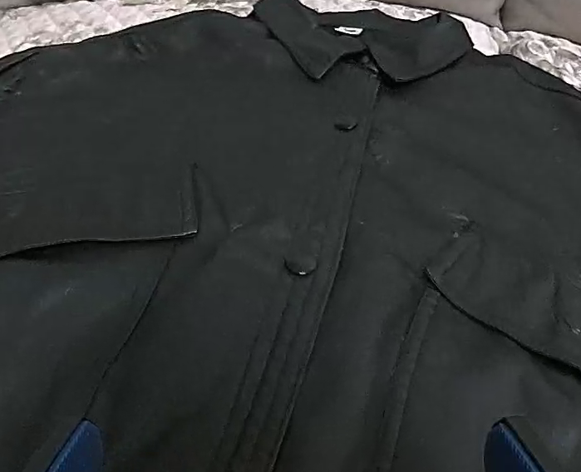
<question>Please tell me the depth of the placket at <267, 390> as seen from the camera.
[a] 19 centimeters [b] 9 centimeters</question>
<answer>a</answer>
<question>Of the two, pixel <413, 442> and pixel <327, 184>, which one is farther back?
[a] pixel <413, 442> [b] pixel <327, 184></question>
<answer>b</answer>
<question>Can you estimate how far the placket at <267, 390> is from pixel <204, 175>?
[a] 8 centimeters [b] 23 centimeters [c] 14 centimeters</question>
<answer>c</answer>
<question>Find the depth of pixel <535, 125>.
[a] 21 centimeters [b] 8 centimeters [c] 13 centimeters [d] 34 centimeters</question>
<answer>d</answer>
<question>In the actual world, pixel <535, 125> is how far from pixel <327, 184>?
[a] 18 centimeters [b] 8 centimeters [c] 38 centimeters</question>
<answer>a</answer>
